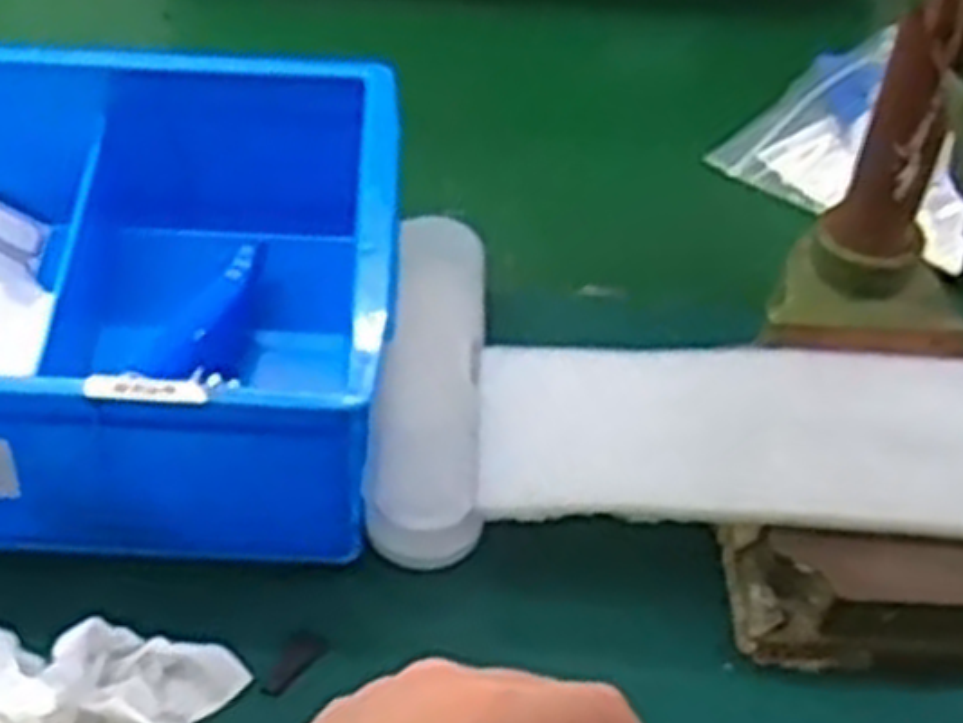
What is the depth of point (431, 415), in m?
0.578
